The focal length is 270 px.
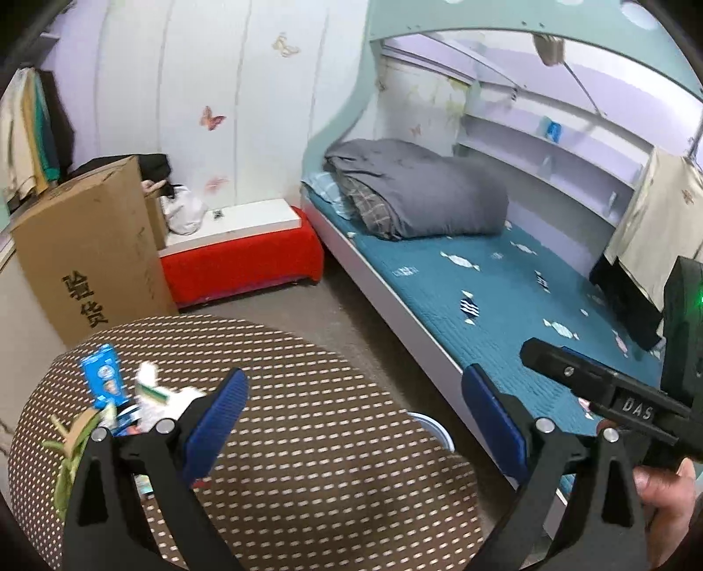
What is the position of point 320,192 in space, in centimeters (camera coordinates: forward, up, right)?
(135.0, 52.9, -17.7)

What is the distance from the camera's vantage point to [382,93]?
126.5cm

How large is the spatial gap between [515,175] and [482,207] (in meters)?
0.591

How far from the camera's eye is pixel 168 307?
3.057 ft

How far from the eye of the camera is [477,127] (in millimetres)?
1511

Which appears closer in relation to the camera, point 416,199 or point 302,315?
point 416,199

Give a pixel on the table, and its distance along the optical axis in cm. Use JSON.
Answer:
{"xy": [308, 439], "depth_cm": 21.8}

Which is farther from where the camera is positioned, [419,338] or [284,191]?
[284,191]

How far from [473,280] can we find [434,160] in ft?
2.239

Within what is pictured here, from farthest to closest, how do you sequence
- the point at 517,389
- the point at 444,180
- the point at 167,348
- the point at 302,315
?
the point at 302,315, the point at 444,180, the point at 517,389, the point at 167,348

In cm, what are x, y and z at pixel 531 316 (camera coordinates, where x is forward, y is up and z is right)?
(83.6, -8.5, 65.6)

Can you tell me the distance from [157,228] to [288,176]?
76.9cm

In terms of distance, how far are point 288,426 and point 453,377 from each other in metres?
0.588

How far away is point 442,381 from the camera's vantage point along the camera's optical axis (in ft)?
2.430

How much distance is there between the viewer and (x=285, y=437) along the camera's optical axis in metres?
0.216

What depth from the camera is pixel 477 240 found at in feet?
4.083

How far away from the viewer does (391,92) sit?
4.186ft

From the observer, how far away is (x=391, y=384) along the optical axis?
1075 mm
